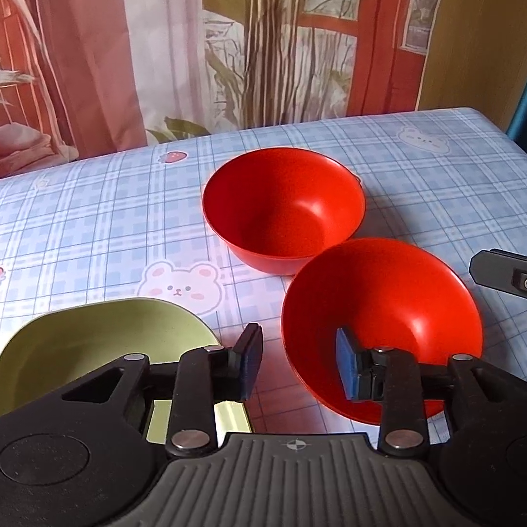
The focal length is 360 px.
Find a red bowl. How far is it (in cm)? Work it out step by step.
Position in the image: (280, 204)
Edges: (224, 241), (341, 165)
Size in the image = √((341 - 224)² + (241 - 165)²) = 140 px
Actual size ≈ 11.0 cm
Distance = focal length × actual size / size in the image = 360 × 11.0 / 140 = 28.3 cm
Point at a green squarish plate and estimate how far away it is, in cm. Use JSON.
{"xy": [65, 344], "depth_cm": 18.3}
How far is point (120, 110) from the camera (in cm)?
42.8
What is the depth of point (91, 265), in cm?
26.8
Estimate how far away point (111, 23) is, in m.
0.329
